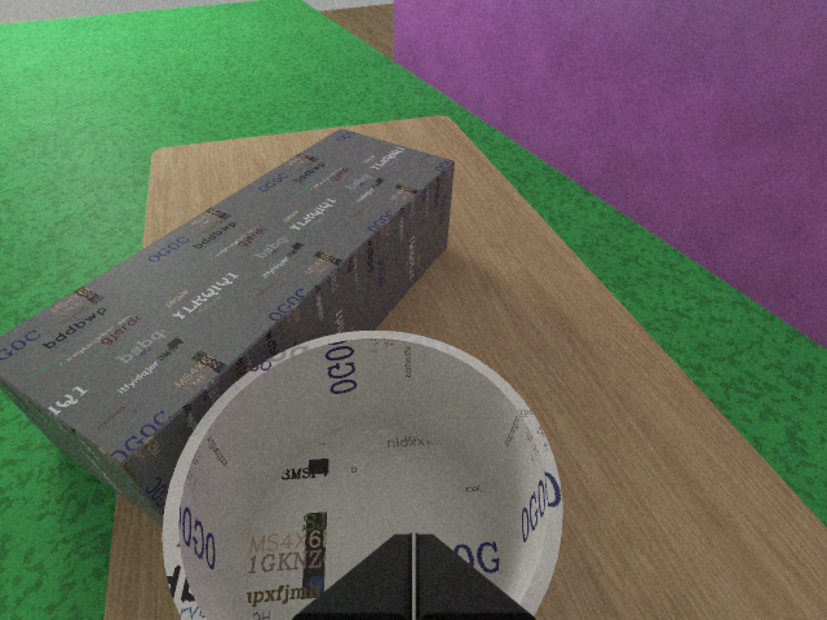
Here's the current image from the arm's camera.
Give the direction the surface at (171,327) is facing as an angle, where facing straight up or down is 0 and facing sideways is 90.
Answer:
0 degrees
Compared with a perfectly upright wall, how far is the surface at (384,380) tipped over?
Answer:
6 degrees
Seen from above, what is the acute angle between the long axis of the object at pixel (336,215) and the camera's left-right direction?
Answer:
60 degrees
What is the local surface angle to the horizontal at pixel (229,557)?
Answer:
81 degrees
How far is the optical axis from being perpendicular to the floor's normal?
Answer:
44 degrees
